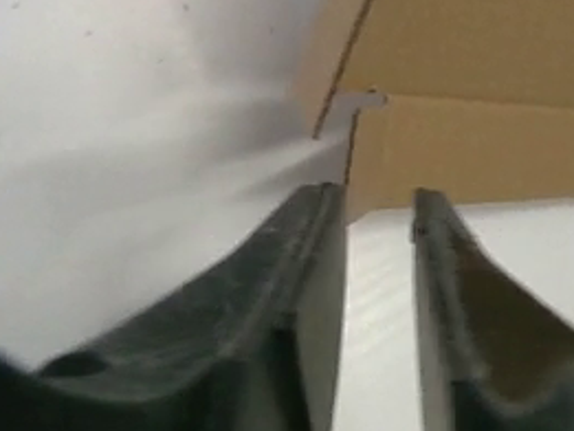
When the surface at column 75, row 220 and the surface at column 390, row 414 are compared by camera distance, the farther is the surface at column 390, row 414.
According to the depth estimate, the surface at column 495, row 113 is 23.9 cm from the camera.
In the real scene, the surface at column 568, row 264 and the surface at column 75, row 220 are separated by 17.0 cm, point to point.
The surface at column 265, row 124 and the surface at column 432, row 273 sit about 13.8 cm from each other.
